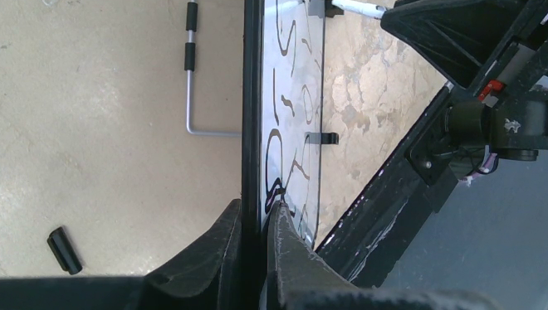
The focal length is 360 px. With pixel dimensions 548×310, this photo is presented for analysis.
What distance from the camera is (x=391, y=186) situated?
477 mm

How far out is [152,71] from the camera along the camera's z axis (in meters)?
0.332

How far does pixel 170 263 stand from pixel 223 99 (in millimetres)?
294

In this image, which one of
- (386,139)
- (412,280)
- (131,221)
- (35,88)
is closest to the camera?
(35,88)

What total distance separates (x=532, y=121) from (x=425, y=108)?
0.139 metres

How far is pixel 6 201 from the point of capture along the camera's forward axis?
0.944ft

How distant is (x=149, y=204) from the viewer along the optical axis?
1.112 ft

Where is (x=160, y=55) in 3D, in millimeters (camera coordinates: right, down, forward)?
(-107, -93, 334)

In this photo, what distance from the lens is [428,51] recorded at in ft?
0.788

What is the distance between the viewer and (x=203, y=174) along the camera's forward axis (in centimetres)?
36.2

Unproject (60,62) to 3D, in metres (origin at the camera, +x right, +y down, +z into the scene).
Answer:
(-0.180, -0.078, 0.298)

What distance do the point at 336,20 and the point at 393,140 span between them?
0.575 feet

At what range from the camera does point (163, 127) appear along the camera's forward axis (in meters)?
0.340

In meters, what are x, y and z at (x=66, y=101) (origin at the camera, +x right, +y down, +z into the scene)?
(-0.176, -0.046, 0.302)

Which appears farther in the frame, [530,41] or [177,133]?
[177,133]

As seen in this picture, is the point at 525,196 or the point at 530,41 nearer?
the point at 530,41

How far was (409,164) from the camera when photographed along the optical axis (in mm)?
491

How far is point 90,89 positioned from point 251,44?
254 mm

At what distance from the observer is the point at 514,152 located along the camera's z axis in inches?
16.19

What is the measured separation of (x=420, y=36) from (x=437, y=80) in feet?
1.008

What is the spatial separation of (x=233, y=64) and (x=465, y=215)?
16.88 inches

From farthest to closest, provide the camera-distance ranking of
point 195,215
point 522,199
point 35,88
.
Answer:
point 522,199 → point 195,215 → point 35,88
